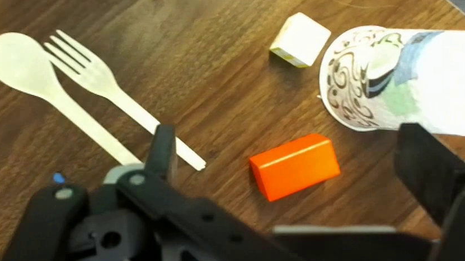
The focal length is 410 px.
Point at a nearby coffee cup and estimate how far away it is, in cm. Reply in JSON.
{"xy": [373, 78], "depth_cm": 27.5}
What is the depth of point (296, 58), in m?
0.31
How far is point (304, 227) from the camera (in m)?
0.33
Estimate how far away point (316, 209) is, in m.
0.34
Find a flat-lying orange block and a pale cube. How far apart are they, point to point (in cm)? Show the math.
Flat-lying orange block: pixel (294, 167), depth ~ 30.8 cm
Pale cube: pixel (301, 39), depth ~ 30.0 cm
Gap across the image ~ 9.5 cm
Depth gap = 30.8 - 30.0 = 0.8 cm
Distance = sqrt(gap across the image**2 + depth gap**2) = sqrt(9.5**2 + 0.8**2) = 9.5 cm
